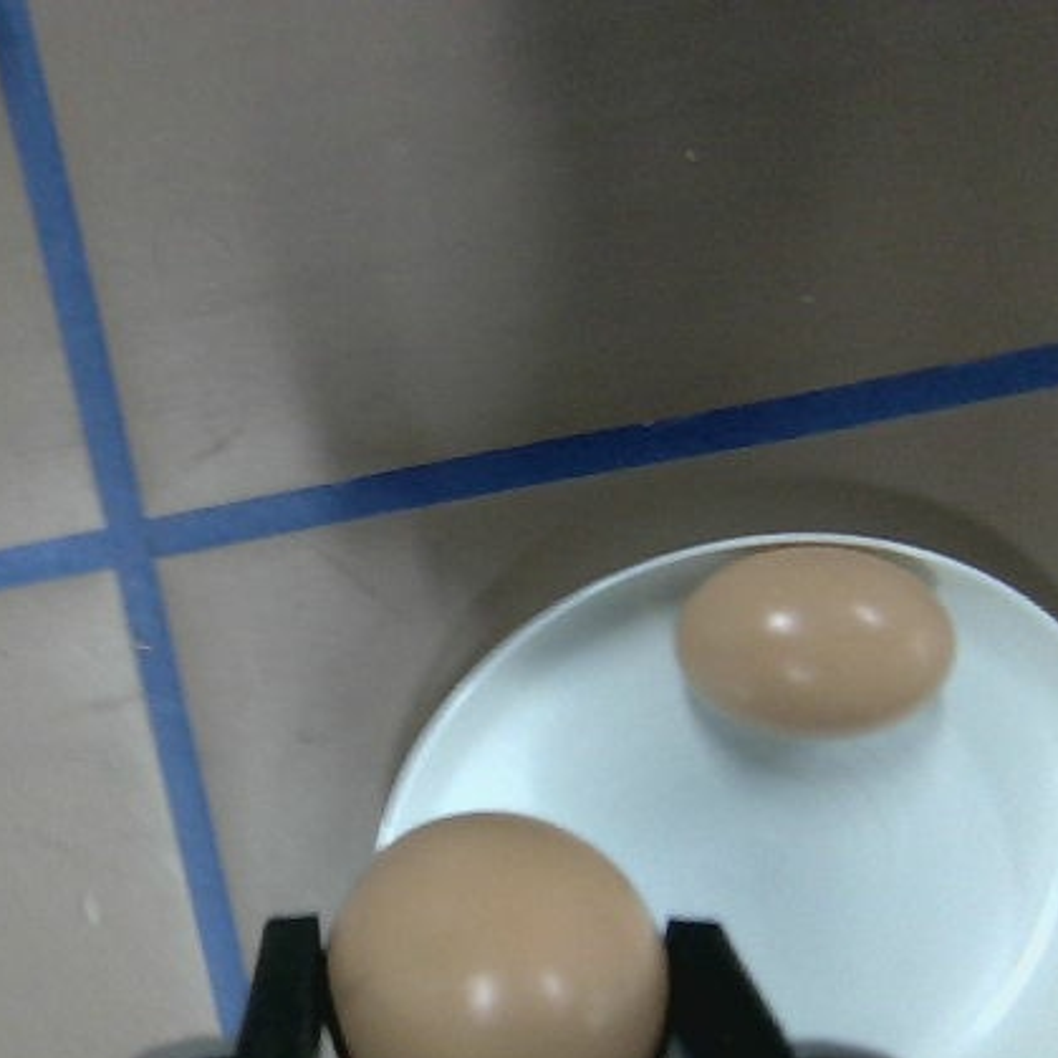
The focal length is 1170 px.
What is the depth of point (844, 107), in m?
0.249
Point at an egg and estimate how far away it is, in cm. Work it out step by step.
Position in the image: (498, 986)
Edge pixels: (332, 993), (667, 993)
Apparent size = 667 - 332 = 335 px
Actual size: about 4.0 cm
Depth = focal length * actual size / apparent size = 1170 * 4.0 / 335 = 14.0 cm
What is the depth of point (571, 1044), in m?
0.130
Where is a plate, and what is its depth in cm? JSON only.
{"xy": [978, 885], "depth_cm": 28.8}
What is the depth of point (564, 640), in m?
0.270
